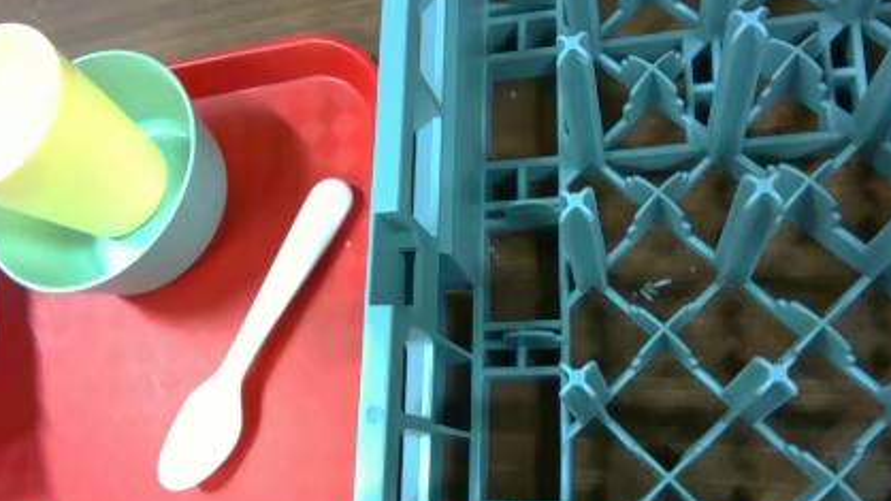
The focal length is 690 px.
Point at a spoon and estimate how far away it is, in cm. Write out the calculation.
Pixel: (256, 333)
Edge pixels: (177, 489), (331, 180)
Size in pixels = √((331 - 177)² + (489 - 180)²) = 345 px
Actual size ≈ 15.7 cm
Depth = focal length · actual size / size in pixels = 690 · 15.7 / 345 = 31.4 cm
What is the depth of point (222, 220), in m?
0.347
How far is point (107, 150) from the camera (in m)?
0.304
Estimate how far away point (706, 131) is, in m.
0.278
